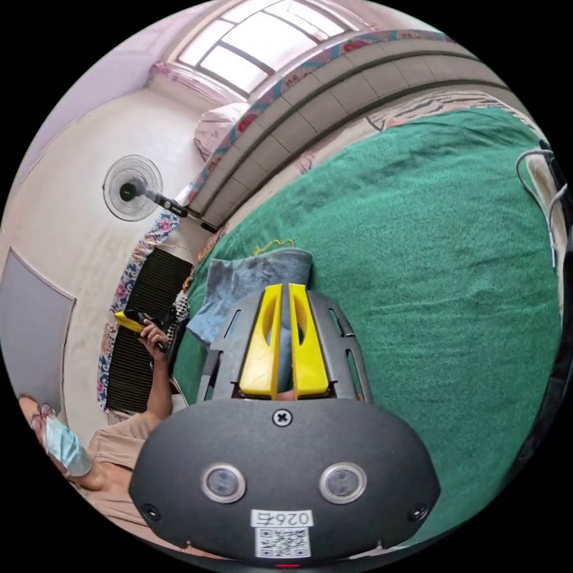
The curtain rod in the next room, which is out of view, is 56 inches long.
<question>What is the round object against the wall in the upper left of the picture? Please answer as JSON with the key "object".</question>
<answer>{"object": "fan"}</answer>
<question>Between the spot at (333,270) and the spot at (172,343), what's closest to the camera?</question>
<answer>spot at (333,270)</answer>
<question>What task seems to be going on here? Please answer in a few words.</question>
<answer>Handling or folding denim clothing</answer>
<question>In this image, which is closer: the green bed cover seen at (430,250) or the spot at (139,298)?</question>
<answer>green bed cover seen at (430,250)</answer>
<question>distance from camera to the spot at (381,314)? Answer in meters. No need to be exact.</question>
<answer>0.24</answer>
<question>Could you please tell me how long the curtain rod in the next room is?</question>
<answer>The curtain rod in the next room is 56 inches long.</answer>
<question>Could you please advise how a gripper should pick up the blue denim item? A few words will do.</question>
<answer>Pinch a fold gently and lift</answer>
